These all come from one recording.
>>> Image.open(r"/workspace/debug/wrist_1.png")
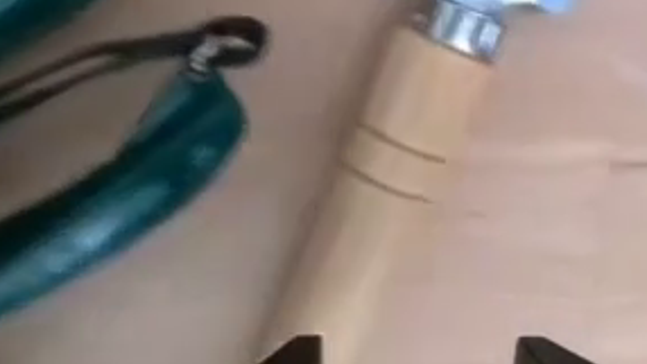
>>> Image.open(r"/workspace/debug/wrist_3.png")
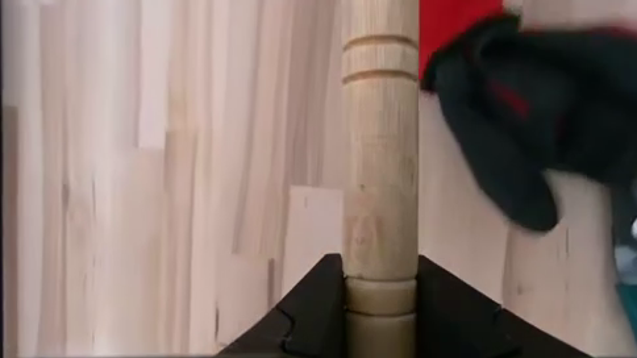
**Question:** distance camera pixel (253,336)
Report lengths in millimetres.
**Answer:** 65

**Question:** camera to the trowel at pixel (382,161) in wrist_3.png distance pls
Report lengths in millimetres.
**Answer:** 91

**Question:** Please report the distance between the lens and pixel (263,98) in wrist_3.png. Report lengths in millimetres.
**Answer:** 285

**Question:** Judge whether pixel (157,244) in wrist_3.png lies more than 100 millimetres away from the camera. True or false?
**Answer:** True

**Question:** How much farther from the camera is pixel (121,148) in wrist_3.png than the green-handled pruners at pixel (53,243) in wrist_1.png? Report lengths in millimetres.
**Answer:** 210

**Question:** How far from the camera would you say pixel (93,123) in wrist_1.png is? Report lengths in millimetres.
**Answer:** 128

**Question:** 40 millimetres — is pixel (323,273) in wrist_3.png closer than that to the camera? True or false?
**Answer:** False

